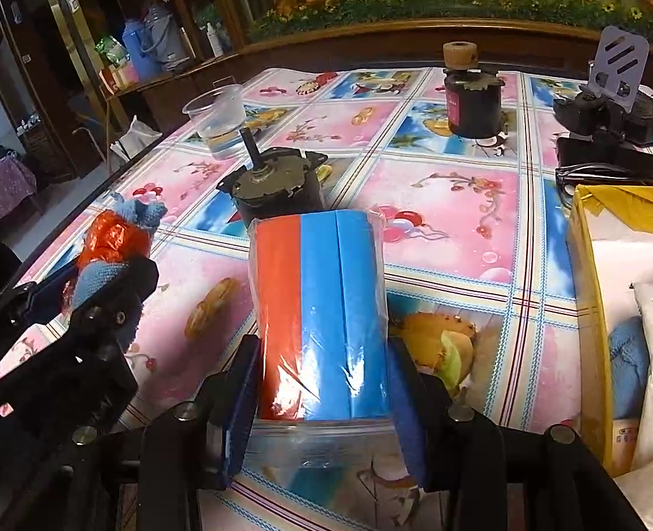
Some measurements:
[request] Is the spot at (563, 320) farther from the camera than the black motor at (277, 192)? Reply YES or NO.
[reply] NO.
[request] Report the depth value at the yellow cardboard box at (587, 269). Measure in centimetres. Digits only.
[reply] 14.2
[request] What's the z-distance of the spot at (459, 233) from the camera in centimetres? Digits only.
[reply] 22.8
